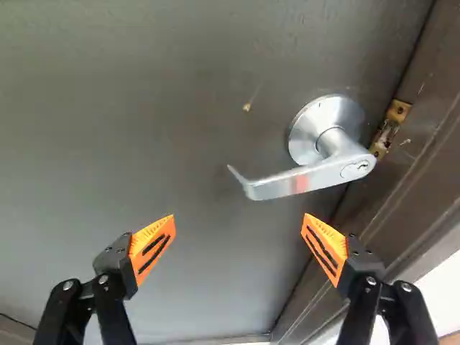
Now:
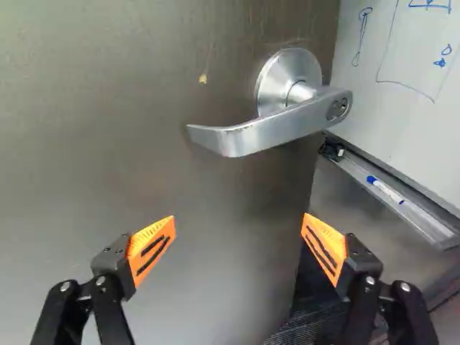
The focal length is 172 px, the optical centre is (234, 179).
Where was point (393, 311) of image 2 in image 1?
on the gripper
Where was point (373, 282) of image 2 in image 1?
on the gripper
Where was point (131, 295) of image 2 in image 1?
on the gripper
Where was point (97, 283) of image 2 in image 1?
on the gripper
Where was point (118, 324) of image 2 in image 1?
on the gripper
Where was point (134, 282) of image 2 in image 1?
on the gripper
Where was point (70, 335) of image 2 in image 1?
on the gripper
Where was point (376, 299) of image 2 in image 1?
on the gripper
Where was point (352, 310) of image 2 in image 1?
on the gripper
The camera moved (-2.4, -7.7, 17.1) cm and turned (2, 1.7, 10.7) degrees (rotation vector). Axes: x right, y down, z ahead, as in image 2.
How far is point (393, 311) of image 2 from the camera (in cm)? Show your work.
In image 1: it moves with the camera, so can't triangulate
Estimated depth ~ 9.8 cm
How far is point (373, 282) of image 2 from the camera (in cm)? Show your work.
In image 1: it moves with the camera, so can't triangulate
Estimated depth ~ 10.1 cm
